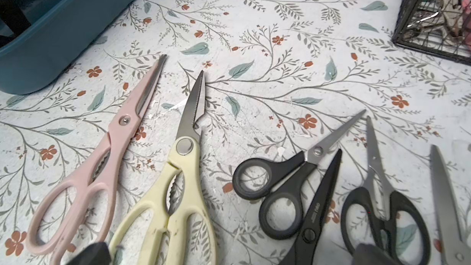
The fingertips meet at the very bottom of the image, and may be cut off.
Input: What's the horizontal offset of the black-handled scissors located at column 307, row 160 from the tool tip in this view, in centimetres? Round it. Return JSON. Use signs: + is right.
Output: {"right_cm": 6}
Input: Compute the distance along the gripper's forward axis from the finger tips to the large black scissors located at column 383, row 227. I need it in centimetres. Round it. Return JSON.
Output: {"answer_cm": 7}
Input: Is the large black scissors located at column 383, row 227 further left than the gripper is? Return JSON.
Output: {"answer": false}
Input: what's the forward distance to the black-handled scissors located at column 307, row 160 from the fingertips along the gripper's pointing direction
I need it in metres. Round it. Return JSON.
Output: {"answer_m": 0.12}
